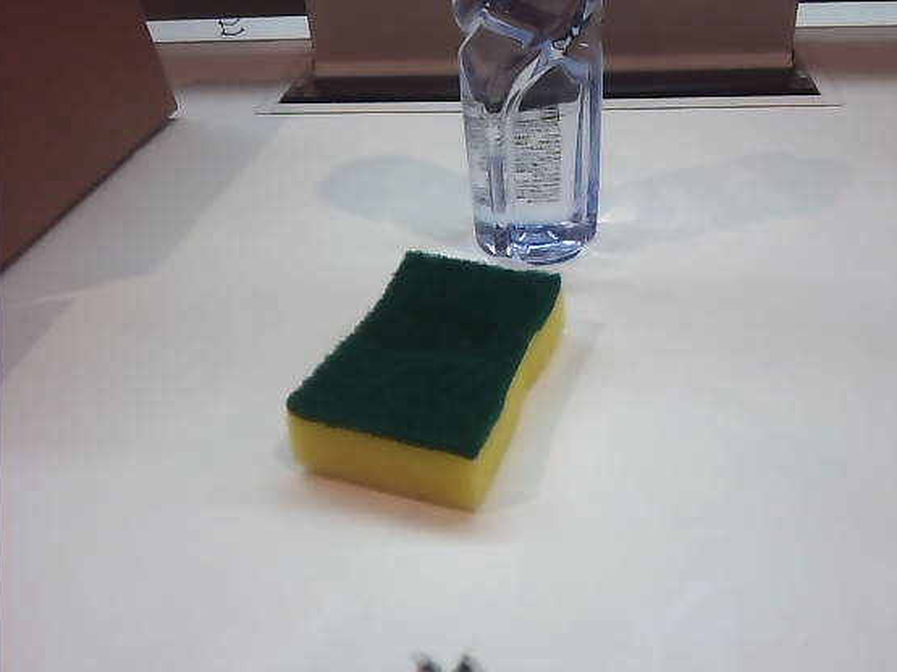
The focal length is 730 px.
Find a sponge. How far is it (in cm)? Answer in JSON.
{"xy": [408, 411], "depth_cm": 24.5}
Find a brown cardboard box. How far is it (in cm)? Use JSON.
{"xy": [81, 89], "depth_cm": 41.7}
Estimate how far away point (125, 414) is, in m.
0.289
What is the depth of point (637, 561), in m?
0.229
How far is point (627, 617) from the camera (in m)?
0.215
